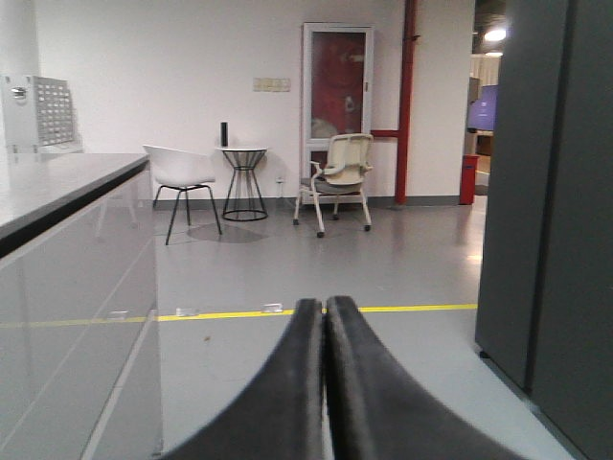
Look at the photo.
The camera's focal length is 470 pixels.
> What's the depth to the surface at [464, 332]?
About 2.324 meters from the camera.
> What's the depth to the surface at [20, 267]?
About 0.580 meters from the camera.
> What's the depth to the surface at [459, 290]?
About 2.842 meters from the camera.
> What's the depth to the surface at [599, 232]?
About 1.362 meters from the camera.
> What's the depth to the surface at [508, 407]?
About 1.740 meters from the camera.
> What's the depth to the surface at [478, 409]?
About 1.727 meters from the camera.
